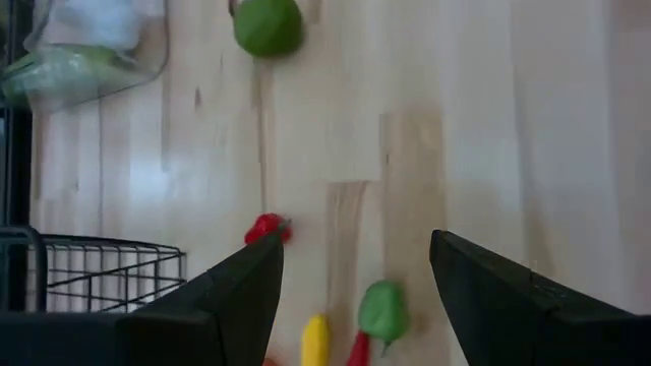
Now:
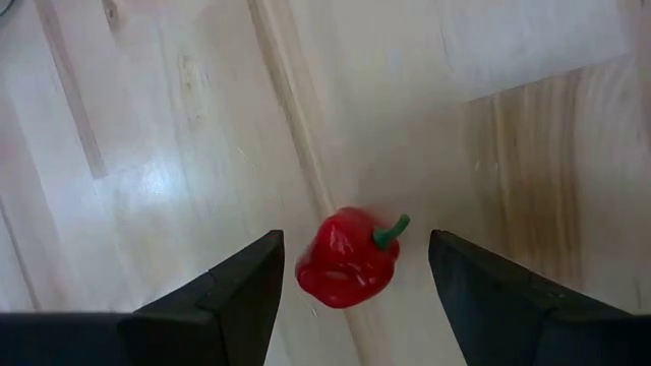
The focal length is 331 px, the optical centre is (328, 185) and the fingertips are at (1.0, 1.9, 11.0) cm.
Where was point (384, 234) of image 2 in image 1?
[282, 224]
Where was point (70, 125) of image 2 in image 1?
[158, 141]
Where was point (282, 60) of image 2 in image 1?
[266, 143]
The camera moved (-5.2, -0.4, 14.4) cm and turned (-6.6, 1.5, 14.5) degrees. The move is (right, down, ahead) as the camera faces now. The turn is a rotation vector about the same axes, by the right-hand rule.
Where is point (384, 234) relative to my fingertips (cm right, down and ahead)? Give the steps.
In image 1: (282, 224)
Lens distortion: small
Corrected for the turn = (282, 224) rotated by (6.6, -1.5, -14.5) degrees = (280, 197)
Parallax in x = 280 − 384 = -104 px
Pixels from centre = 280 − 328 = -48 px
Depth = (focal length × move right − pixels from centre × move ahead) ÷ parallax = (331 × (-5.2) − (-48) × 14.4) ÷ (-104) = (-1721.2 − (-691.2)) ÷ (-104) = -1030 ÷ (-104) = 9.9 cm
Right of the camera = (x − centre x) × depth ÷ focal length = (384 − 328) × 9.9 ÷ 331 = 1.7 cm
Down from the camera = (y − centre y) × depth ÷ focal length = (234 − 185) × 9.9 ÷ 331 = 1.5 cm
From the fingertips = (right, down, depth) − fingertips = (1.7, 1.5, 9.9) − (1.0, 1.9, 11.0) = (0.7, -0.4, -1.1) cm
Would the fingertips close on that exact spot? yes
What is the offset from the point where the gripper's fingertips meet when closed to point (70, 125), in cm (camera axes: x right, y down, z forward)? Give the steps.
In image 1: (158, 141)
Lens distortion: small
Corrected for the turn = (158, 141) rotated by (6.6, -1.5, -14.5) degrees = (134, 148)
Parallax in x = 134 − 70 = 64 px
Pixels from centre = 134 − 328 = -194 px
Depth = (focal length × move right − pixels from centre × move ahead) ÷ parallax = (331 × (-5.2) − (-194) × 14.4) ÷ 64 = (-1721.2 − (-2793.6)) ÷ 64 = 1072.4 ÷ 64 = 16.8 cm
Right of the camera ≈ -13.3 cm
Down from the camera ≈ -3.1 cm
From the fingertips = (right, down, depth) − fingertips = (-13.3, -3.1, 16.8) − (1.0, 1.9, 11.0) = (-14.3, -5.0, 5.8) cm
Would the fingertips close on that exact spot? no
